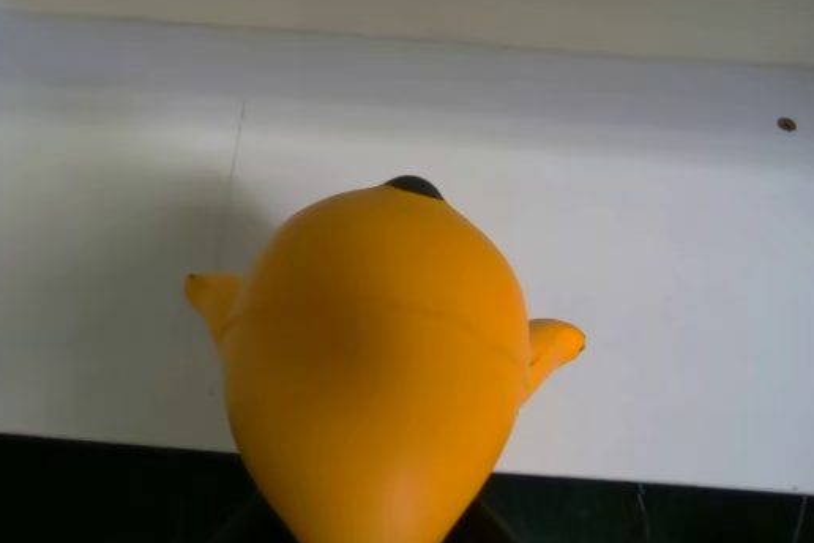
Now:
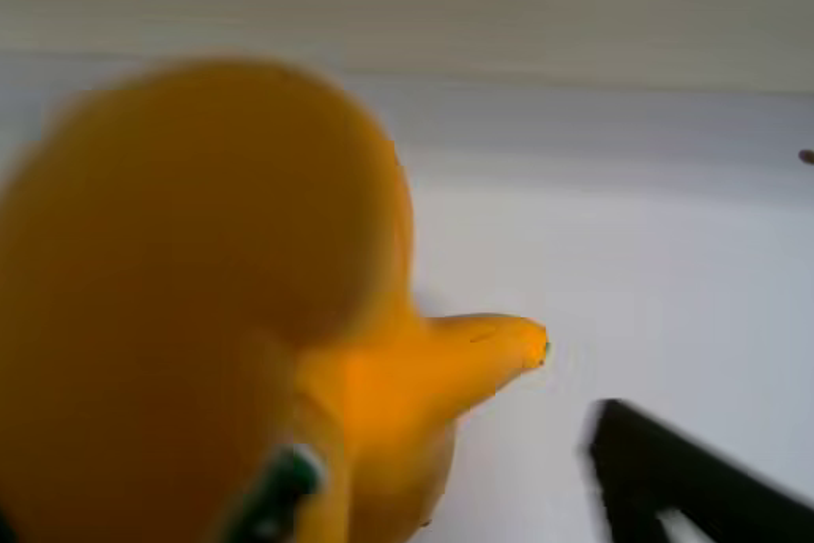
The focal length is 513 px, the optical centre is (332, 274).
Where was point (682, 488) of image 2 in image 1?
on the gripper
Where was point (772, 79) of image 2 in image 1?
[757, 53]
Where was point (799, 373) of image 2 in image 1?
[764, 313]
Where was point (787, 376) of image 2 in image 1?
[755, 315]
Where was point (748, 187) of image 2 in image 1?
[730, 150]
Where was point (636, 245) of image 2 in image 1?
[626, 200]
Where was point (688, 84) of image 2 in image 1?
[680, 56]
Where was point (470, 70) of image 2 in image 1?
[479, 40]
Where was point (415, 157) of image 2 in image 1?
[427, 118]
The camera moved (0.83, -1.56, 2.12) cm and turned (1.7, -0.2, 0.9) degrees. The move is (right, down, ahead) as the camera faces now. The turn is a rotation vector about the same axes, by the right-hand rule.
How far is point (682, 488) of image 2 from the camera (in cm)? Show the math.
In image 1: it moves with the camera, so can't triangulate
Depth by eye ≈ 7.6 cm
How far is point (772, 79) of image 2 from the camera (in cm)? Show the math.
In image 1: (757, 53)
Lens distortion: small
With the camera's turn undone = (757, 53) rotated by (-1.7, 0.2, -0.9) degrees = (751, 64)
Parallax in x = 751 - 772 = -21 px
Pixels from centre = 751 - 332 = 419 px
Depth = (focal length * move right - pixels from centre * move ahead) / parallax = (513 * 0.83 - 419 * 2.12) / (-21) = (425.79 - 888.28) / (-21) = -462.49 / (-21) = 22.0 cm
